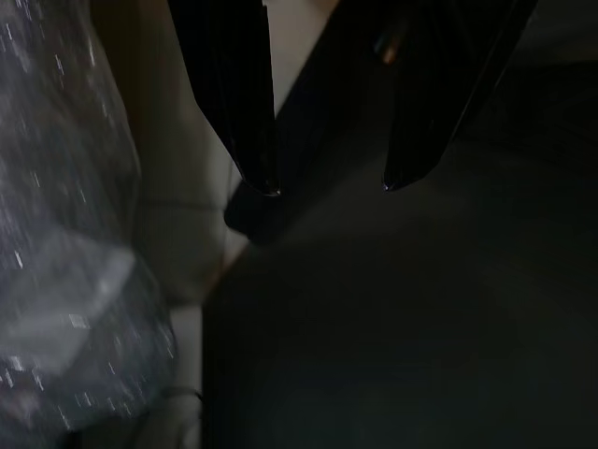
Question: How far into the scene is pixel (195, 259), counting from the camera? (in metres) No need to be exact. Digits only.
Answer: 0.88

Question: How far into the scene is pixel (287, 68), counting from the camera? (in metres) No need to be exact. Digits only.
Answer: 0.74

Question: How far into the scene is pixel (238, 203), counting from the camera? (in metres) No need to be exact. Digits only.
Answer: 0.85

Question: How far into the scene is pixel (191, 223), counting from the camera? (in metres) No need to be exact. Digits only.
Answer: 0.84

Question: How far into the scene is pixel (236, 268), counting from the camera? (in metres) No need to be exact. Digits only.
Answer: 0.90

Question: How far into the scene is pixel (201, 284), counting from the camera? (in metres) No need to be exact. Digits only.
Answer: 0.91

